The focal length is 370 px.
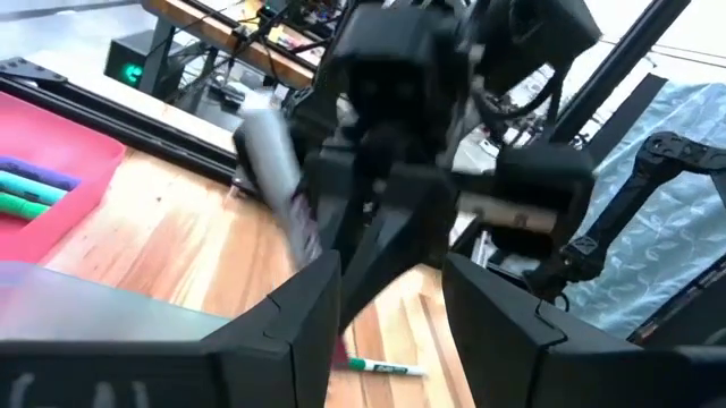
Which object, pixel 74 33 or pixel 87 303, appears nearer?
pixel 87 303

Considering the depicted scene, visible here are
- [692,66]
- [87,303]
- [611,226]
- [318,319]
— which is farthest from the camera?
[692,66]

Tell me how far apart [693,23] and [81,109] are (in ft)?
14.83

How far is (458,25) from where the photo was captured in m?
0.17

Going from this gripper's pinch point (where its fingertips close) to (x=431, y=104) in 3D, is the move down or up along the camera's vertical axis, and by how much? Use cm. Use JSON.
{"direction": "up", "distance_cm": 6.9}

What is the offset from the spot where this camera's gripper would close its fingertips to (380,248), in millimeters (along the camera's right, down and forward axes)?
(-4, -1, 51)

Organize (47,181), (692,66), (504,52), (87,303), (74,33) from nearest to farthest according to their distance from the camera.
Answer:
1. (504,52)
2. (87,303)
3. (47,181)
4. (74,33)
5. (692,66)

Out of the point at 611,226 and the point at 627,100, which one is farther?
the point at 627,100

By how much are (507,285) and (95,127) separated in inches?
22.96

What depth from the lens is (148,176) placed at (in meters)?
0.48

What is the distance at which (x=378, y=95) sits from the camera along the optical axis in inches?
7.10

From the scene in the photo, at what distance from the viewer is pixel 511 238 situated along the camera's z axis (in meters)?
0.19

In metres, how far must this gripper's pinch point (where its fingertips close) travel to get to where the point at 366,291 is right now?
0.05

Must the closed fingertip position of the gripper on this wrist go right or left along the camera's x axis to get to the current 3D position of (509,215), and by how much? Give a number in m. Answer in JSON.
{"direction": "right", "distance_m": 0.060}

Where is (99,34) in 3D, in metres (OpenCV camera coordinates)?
(-2.059, -1.343, 2.813)

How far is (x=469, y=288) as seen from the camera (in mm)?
87

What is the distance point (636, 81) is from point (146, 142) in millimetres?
3201

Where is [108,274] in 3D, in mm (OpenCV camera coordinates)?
(-241, 63, 342)

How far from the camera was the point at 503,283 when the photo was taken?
84 mm

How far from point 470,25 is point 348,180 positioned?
0.10m

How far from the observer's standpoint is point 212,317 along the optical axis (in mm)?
288

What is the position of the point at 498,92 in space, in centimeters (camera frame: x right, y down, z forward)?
(8.0, -6.9, 21.9)

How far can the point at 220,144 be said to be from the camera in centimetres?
62.0

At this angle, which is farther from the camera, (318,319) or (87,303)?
(87,303)

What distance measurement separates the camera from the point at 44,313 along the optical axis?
26.1cm

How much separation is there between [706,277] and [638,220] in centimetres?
41.5

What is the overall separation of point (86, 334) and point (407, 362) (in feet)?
1.09
